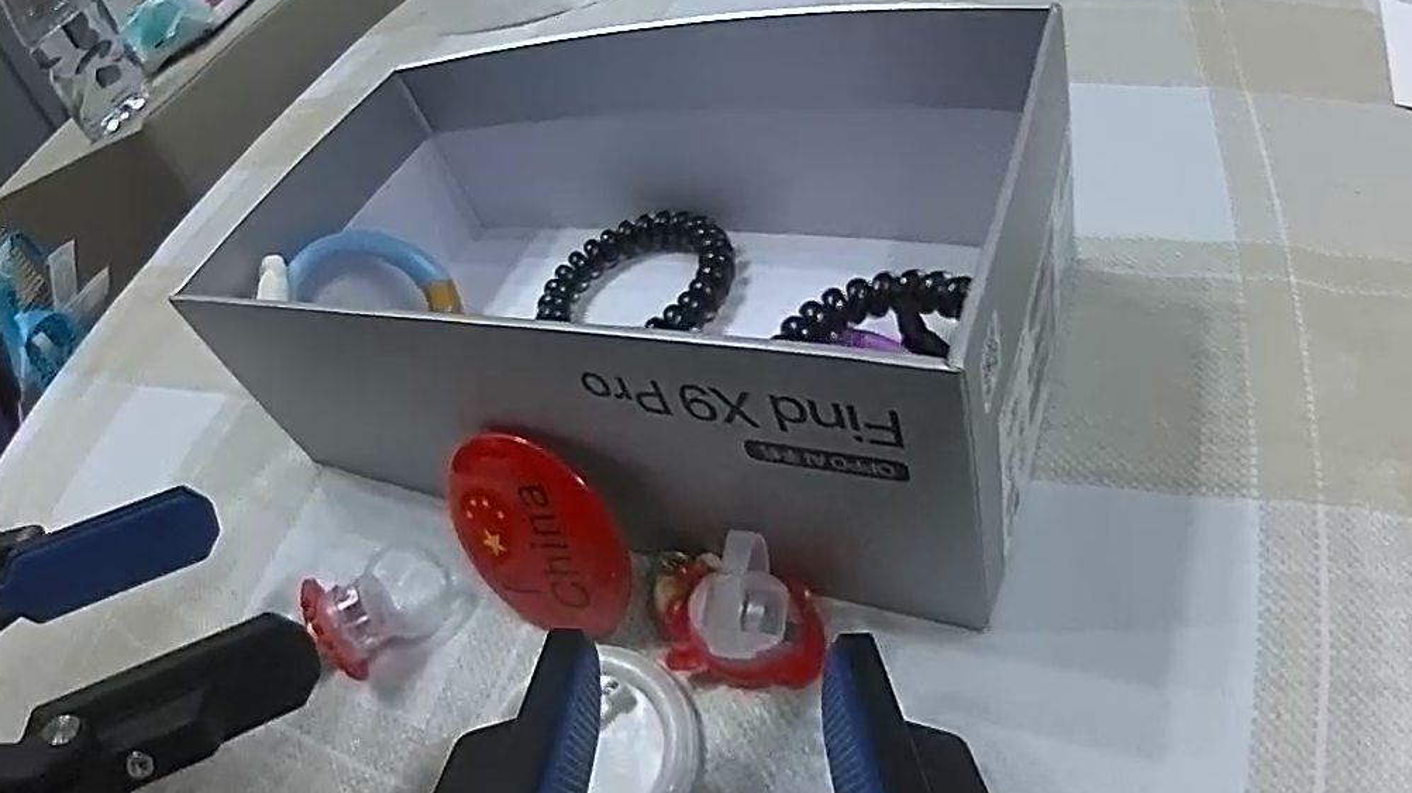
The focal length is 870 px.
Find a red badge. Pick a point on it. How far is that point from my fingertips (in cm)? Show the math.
Where the fingertips would meet: at (723, 671), depth: about 12.9 cm
Red badge: at (539, 533), depth: about 14.8 cm
Ahead = object depth - fingertip depth = 14.8 - 12.9 = 1.9 cm
Right of the fingertips: about -3.2 cm
Down from the fingertips: about -1.9 cm
Total distance = sqrt(ahead^2 + right^2 + down^2) = sqrt(1.9^2 + (-3.2)^2 + (-1.9)^2) = 4.2 cm
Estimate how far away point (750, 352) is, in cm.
10.5
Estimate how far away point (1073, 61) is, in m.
0.240
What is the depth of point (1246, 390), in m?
0.150
